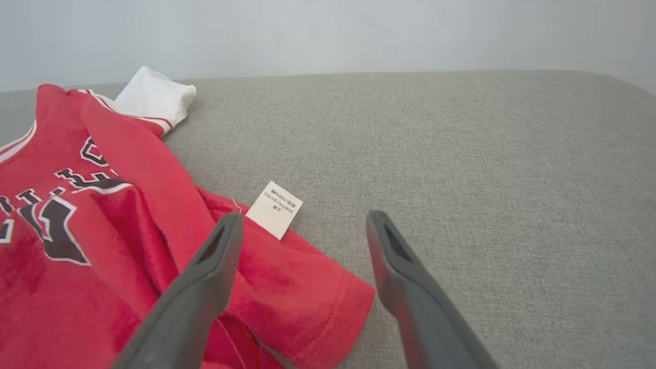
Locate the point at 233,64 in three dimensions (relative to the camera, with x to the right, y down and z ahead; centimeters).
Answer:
(-17.4, -22.0, 58.4)

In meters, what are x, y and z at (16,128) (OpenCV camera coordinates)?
(-0.365, -0.067, 0.343)

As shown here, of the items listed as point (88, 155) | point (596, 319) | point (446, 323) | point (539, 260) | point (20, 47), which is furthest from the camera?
point (20, 47)

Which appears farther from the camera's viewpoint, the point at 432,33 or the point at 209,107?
the point at 432,33

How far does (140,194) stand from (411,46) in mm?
494

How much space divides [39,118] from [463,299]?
0.409m

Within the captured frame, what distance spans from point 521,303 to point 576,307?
29 mm

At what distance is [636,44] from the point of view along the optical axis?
19.19 inches

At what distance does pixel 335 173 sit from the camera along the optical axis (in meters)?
0.246

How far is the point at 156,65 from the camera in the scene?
595 millimetres

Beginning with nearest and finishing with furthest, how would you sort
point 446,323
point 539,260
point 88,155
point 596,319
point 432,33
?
point 446,323 < point 596,319 < point 539,260 < point 88,155 < point 432,33

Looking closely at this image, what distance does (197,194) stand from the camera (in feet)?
0.601

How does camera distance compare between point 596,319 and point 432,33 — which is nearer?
point 596,319

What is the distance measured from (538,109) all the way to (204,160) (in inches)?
12.47

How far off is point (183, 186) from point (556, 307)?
0.223 meters

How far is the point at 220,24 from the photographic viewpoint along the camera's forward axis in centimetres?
54.3

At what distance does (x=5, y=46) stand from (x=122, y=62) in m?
0.262

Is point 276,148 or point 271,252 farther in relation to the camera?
point 276,148

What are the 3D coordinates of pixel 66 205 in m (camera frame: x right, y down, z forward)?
(-0.142, 0.011, 0.160)

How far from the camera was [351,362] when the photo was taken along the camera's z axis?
15.0 centimetres

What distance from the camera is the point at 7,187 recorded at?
241 mm

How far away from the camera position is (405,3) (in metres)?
0.497

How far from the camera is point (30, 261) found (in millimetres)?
178
